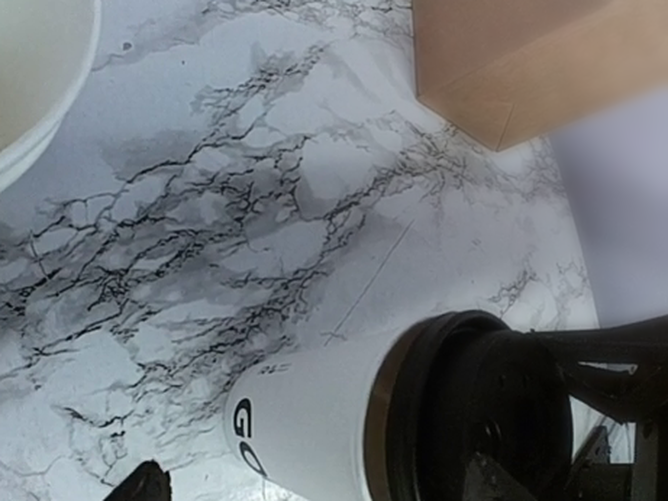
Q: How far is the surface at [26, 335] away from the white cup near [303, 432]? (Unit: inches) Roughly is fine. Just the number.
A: 5
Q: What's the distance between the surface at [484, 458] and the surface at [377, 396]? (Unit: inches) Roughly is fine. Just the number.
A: 2
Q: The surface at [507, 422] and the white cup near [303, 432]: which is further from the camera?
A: white cup near [303, 432]
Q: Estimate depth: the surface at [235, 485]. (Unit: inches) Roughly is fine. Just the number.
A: 9
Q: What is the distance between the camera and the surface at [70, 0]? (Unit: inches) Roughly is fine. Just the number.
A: 4
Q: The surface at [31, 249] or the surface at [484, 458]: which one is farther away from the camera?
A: surface at [31, 249]
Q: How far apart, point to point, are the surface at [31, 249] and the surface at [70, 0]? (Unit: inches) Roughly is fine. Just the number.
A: 5
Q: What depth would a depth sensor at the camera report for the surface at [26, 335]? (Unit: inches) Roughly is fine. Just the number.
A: 7
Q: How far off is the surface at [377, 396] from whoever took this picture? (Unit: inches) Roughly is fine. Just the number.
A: 6
